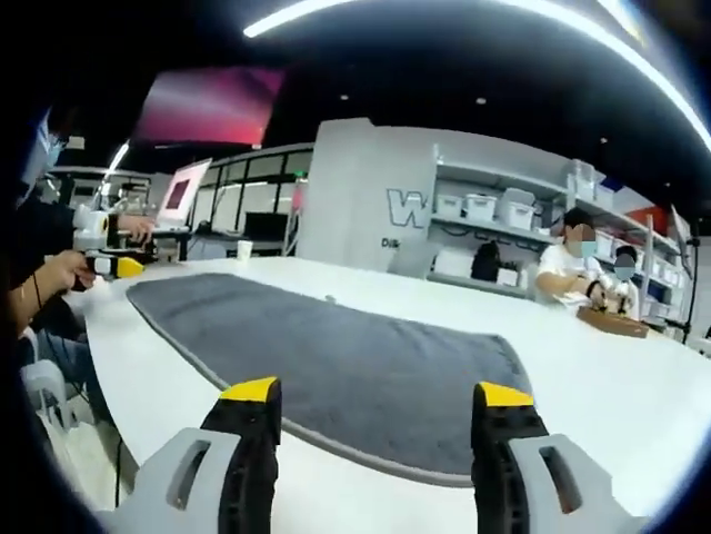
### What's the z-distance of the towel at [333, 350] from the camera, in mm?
Estimated at 283 mm.

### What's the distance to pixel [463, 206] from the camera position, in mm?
2188 mm, roughly.

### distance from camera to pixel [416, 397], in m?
Looks like 0.204 m.

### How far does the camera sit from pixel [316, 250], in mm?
2998 mm.

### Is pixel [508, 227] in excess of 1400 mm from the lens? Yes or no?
yes

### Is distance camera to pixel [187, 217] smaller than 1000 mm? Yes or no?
yes

